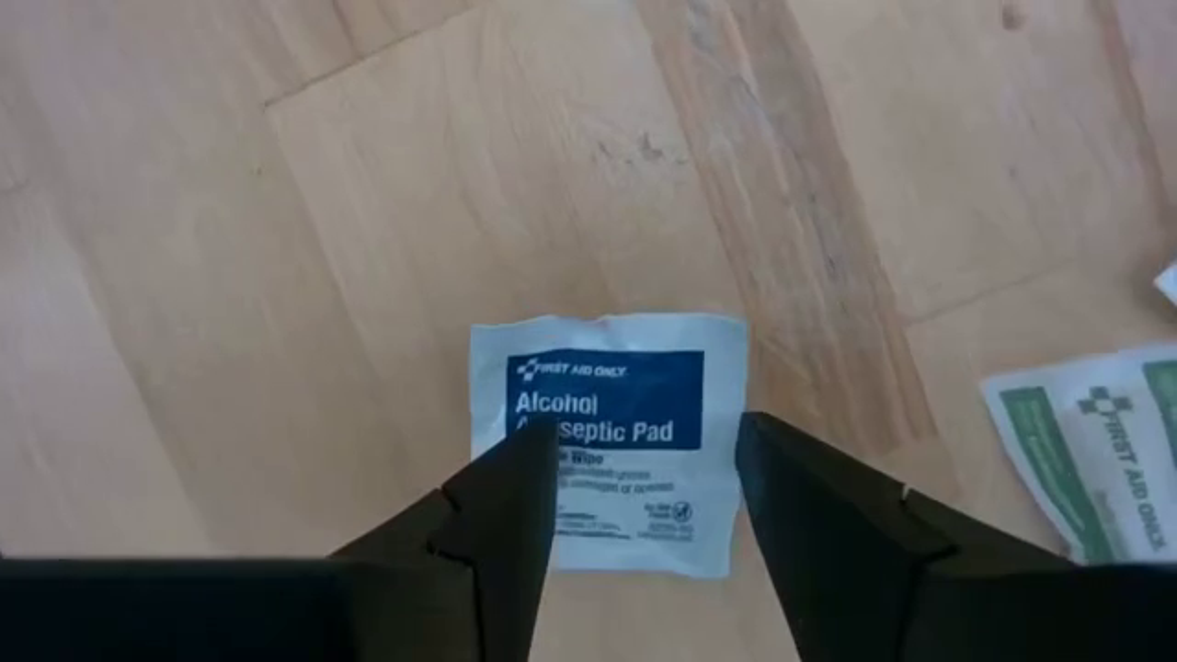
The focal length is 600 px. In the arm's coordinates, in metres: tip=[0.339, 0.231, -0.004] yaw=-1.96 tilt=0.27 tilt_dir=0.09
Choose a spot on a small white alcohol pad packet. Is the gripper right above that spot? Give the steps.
Small white alcohol pad packet: pixel (607, 442)
Spot straight below the gripper: (648, 434)
Offset right in the picture ≈ -0.007 m
Offset up in the picture ≈ -0.001 m
Picture right, in the arm's axes = (cos(yaw), sin(yaw)) = (cos(-1.96), sin(-1.96)) = (-0.379, -0.925)
Picture up, in the arm's axes = (-sin(yaw), cos(yaw)) = (0.925, -0.379)
Move = offset right × picture right + offset up × picture up = -0.007 × (-0.379, -0.925) + (-0.001) × (0.925, -0.379) = (0.002, 0.007) m
Target = tip + move = (0.339, 0.231) + (0.002, 0.007) = (0.341, 0.238) m
Distance to move = √(0.002² + 0.007²) = 0.007 m
Lined up (within 0.02 m)? 0.007 < 0.02, so yes
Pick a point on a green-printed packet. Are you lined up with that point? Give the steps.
Green-printed packet: pixel (1089, 447)
Spot straight below the gripper: (648, 434)
Offset right in the picture ≈ 0.073 m
Offset up in the picture ≈ 0.002 m
Picture right, in the arm's axes = (cos(yaw), sin(yaw)) = (cos(-1.96), sin(-1.96)) = (-0.379, -0.925)
Picture up, in the arm's axes = (-sin(yaw), cos(yaw)) = (0.925, -0.379)
Move = offset right × picture right + offset up × picture up = 0.073 × (-0.379, -0.925) + 0.002 × (0.925, -0.379) = (-0.026, -0.068) m
Target = tip + move = (0.339, 0.231) + (-0.026, -0.068) = (0.313, 0.163) m
Distance to move = √((-0.026)² + (-0.068)²) = 0.073 m
Lined up (within 0.02 m)? 0.073 ≥ 0.02, so no
